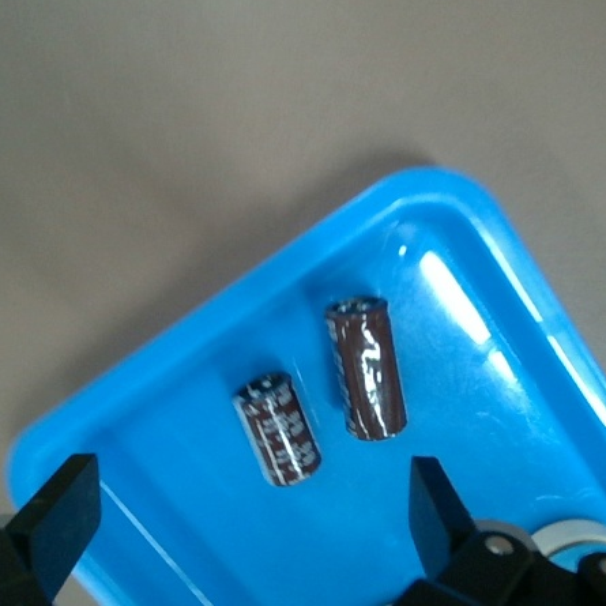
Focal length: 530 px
I can touch the brown cylindrical capacitor seen at <360, 330> with my fingertips by moving four centimetres right, four centimetres up and seven centimetres forward.
The distance from the fingertips to the tray seen at <538, 445> is seventeen centimetres.
